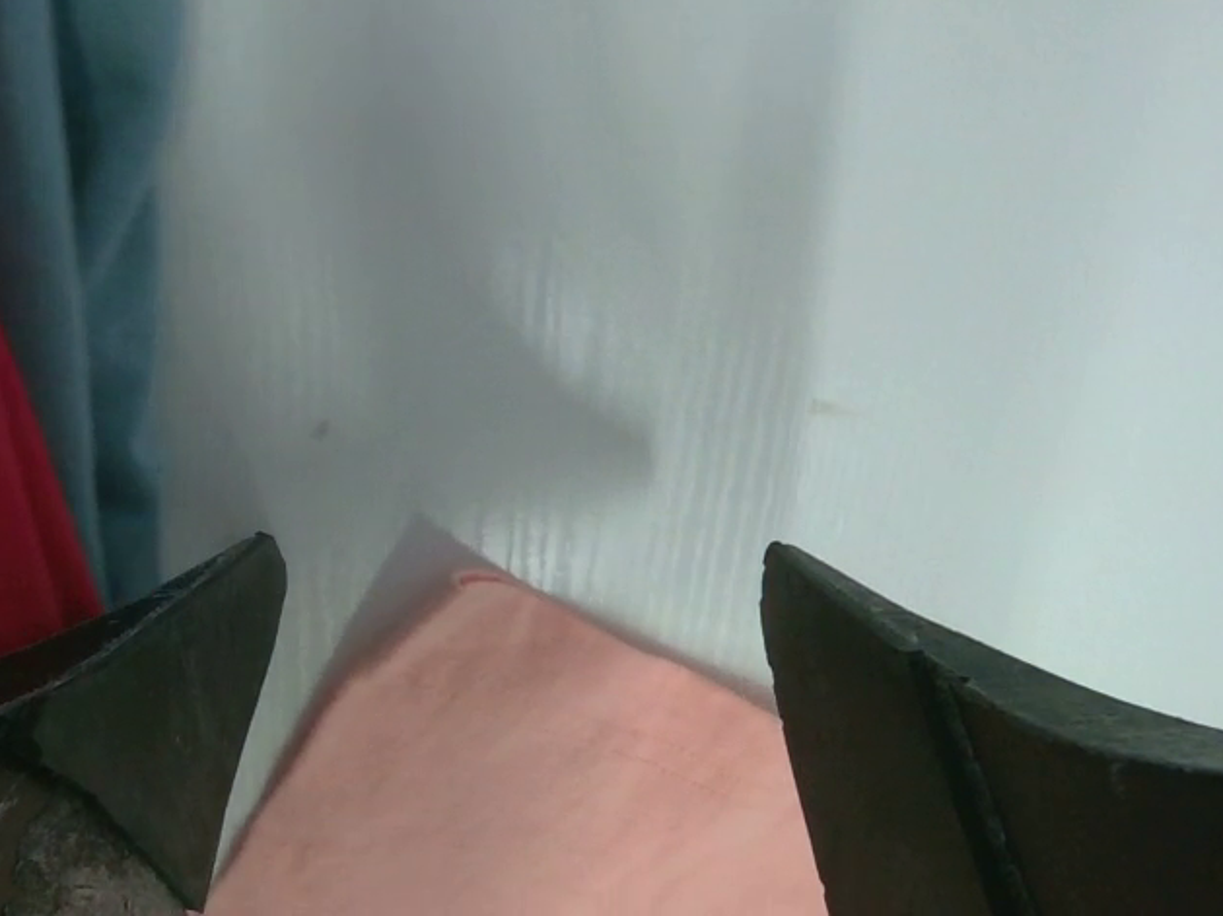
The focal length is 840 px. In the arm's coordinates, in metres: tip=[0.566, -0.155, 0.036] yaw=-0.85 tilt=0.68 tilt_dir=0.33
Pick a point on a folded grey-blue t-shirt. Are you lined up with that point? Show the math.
Folded grey-blue t-shirt: pixel (109, 275)
Spot straight below the gripper: (493, 526)
Gap right in the picture: about -0.062 m
Gap up in the picture: about 0.049 m
Picture right, in the arm's axes = (cos(yaw), sin(yaw)) = (cos(-0.85), sin(-0.85)) = (0.660, -0.751)
Picture up, in the arm's axes = (-sin(yaw), cos(yaw)) = (0.751, 0.660)
Move = gap right * picture right + gap up * picture up = -0.062 * (0.660, -0.751) + 0.049 * (0.751, 0.660) = (-0.004, 0.079) m
Target = tip + move = (0.566, -0.155) + (-0.004, 0.079) = (0.562, -0.076) m
Length of the move = sqrt((-0.004)^2 + 0.079^2) = 0.079 m
Lined up (within 0.02 m)? 0.079 >= 0.02, so no
